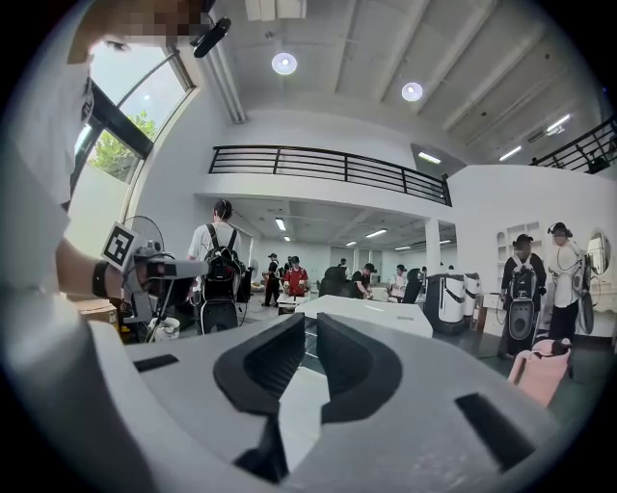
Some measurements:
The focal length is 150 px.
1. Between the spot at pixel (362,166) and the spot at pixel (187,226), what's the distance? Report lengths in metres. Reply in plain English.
Taking depth into account, the spot at pixel (362,166) and the spot at pixel (187,226) are 4.07 meters apart.
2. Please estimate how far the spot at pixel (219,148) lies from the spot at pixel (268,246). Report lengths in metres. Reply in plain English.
The distance from the spot at pixel (219,148) to the spot at pixel (268,246) is 4.62 meters.
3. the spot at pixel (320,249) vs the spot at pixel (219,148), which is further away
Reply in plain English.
Given the spot at pixel (320,249) and the spot at pixel (219,148), the farther one from the lens is the spot at pixel (320,249).
